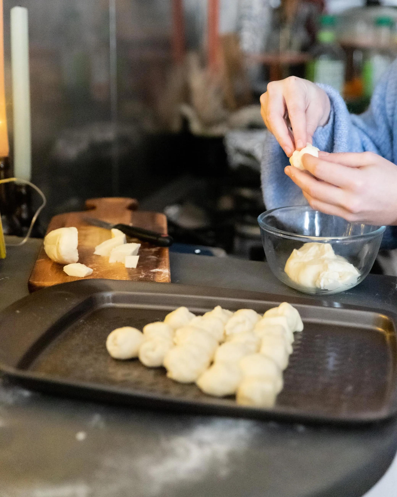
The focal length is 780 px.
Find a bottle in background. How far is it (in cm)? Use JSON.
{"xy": [327, 57], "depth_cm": 189.3}
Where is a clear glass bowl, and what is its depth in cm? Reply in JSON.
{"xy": [321, 231], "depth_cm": 102.3}
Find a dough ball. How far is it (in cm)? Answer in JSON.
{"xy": [186, 363], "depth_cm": 73.7}
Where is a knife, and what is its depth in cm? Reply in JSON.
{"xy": [134, 232], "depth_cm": 104.9}
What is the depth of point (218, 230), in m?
1.561
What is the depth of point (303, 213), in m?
1.021
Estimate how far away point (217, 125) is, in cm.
189.2
